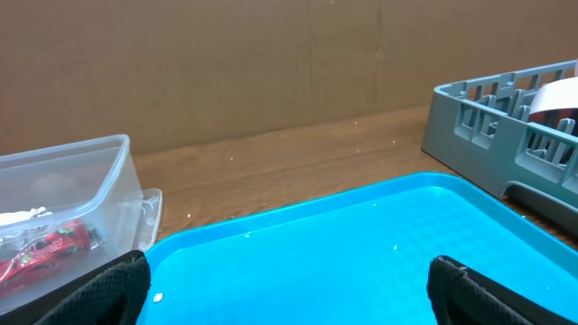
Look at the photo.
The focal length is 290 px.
The fingertips would draw even with the grey dish rack seen at [512, 153] after a forward move of 24.4 centimetres.
To line the gripper up with the grey dish rack seen at [512, 153], it needs to move 26.4 centimetres to the right.
